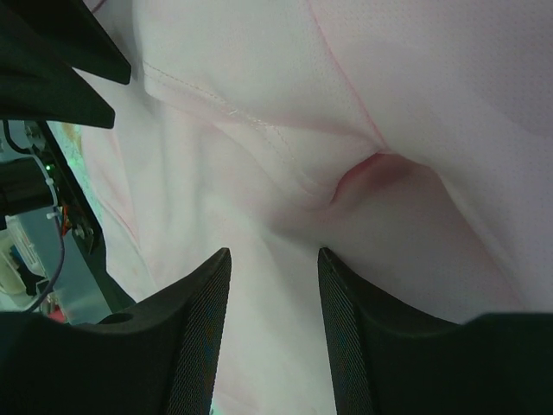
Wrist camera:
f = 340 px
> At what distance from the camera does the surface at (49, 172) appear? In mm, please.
The distance from the camera to the surface at (49, 172) is 392 millimetres.
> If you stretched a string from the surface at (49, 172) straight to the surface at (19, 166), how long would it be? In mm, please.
The surface at (49, 172) and the surface at (19, 166) are 29 millimetres apart.
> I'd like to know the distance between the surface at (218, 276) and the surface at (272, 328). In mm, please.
Between the surface at (218, 276) and the surface at (272, 328), the distance is 92 millimetres.
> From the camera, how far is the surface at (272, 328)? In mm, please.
From the lens, the surface at (272, 328) is about 196 millimetres away.
